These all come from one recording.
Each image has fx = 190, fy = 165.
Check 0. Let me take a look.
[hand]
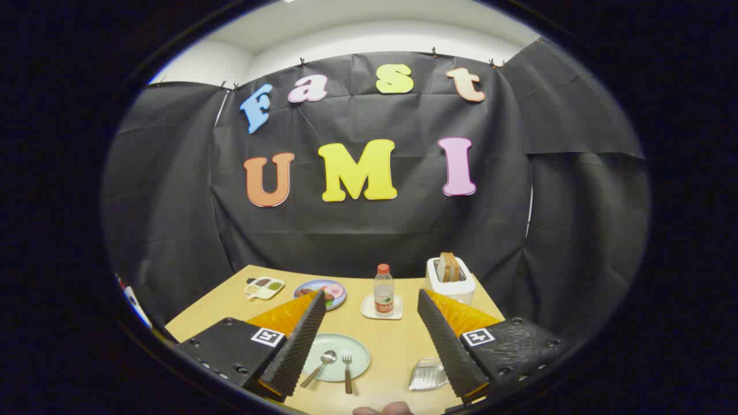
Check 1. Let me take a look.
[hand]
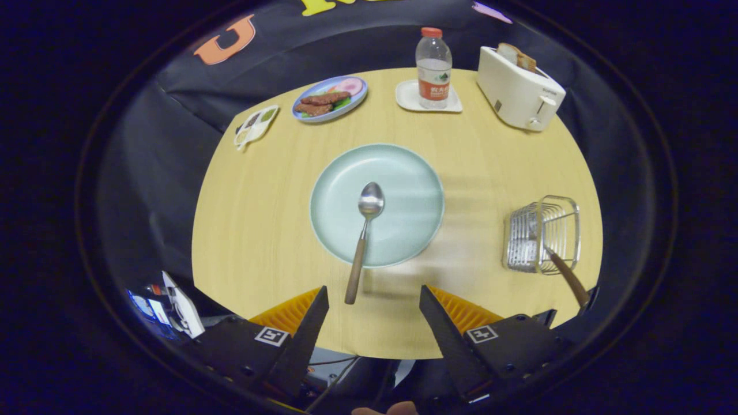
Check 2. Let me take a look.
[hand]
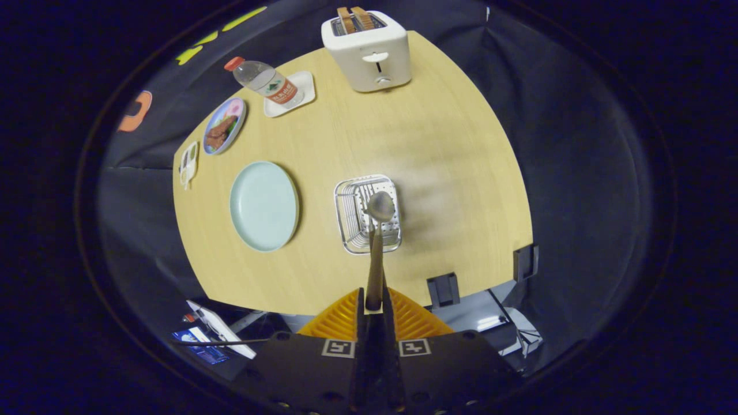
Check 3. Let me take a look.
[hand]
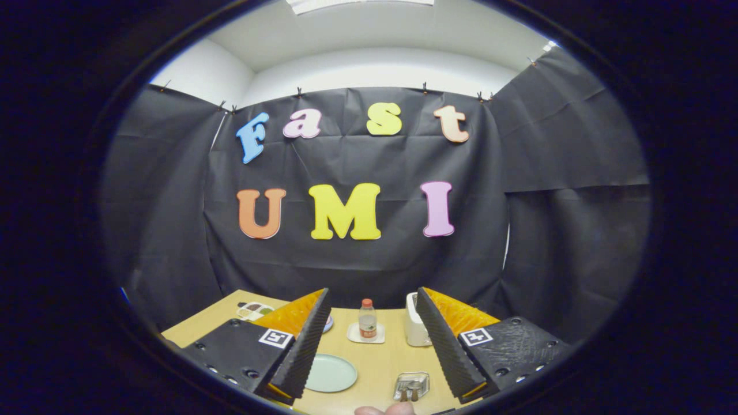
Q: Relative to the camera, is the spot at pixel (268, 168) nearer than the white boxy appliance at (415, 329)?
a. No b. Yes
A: a
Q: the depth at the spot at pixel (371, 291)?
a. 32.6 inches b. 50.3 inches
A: a
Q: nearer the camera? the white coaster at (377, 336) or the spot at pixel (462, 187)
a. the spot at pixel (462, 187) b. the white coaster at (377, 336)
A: b
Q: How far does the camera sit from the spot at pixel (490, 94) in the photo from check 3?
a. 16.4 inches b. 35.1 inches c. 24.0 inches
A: b
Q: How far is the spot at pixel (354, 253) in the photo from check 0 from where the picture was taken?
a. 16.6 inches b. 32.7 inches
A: b
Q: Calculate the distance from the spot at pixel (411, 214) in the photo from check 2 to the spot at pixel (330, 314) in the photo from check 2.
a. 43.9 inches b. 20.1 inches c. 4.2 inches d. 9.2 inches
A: d
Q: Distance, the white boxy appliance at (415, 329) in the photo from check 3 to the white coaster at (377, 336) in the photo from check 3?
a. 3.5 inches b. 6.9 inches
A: b
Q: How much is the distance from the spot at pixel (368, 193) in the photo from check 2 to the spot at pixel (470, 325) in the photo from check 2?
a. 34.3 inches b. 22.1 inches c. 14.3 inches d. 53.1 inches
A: d
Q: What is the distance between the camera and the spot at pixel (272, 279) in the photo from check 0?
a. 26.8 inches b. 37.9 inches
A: a
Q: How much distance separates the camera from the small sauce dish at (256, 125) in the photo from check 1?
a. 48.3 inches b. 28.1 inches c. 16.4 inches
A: c
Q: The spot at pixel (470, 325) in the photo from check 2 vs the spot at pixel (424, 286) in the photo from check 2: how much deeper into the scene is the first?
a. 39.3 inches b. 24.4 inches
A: b
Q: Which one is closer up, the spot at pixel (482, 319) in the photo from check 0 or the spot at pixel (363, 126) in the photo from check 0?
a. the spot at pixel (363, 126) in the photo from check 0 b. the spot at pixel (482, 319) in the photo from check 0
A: b
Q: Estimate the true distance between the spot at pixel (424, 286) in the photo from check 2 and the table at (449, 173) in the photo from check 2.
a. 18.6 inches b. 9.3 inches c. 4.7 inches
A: b
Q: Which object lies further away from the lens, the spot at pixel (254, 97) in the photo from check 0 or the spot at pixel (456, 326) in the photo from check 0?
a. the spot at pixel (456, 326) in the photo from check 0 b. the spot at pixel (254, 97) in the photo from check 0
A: b
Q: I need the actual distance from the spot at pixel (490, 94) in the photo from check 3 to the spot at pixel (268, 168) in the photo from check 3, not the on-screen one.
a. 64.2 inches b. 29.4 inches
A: a
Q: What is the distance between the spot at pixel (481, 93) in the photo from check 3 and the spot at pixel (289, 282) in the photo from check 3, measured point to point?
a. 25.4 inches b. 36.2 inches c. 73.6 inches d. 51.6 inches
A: c
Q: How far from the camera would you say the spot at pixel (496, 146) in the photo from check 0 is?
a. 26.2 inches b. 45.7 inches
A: a
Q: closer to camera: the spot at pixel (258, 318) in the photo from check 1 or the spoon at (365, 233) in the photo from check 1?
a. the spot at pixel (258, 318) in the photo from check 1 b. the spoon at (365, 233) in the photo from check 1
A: a
